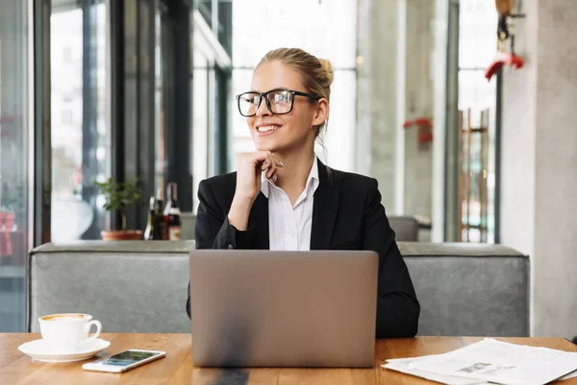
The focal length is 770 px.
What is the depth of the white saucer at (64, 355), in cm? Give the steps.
Endpoints: (18, 347), (109, 346)
True size ≈ 15.3 cm
Apparent size = sqrt((109 - 18)^2 + (347 - 346)^2) = 91 px
Distance from the camera = focal length * true size / apparent size = 770 * 15.3 / 91 = 129.5 cm
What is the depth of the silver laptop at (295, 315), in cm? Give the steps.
Endpoints: (190, 308), (376, 308)
True size ≈ 28.7 cm
Apparent size = 376 - 190 = 186 px
Distance from the camera = focal length * true size / apparent size = 770 * 28.7 / 186 = 118.8 cm
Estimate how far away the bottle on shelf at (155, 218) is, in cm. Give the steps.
Endpoints: (153, 196), (153, 240)
True size ≈ 20.8 cm
Apparent size = 240 - 196 = 44 px
Distance from the camera = focal length * true size / apparent size = 770 * 20.8 / 44 = 364.0 cm
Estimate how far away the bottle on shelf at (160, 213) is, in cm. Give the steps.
Endpoints: (160, 187), (160, 239)
True size ≈ 25.2 cm
Apparent size = 239 - 187 = 52 px
Distance from the camera = focal length * true size / apparent size = 770 * 25.2 / 52 = 373.2 cm
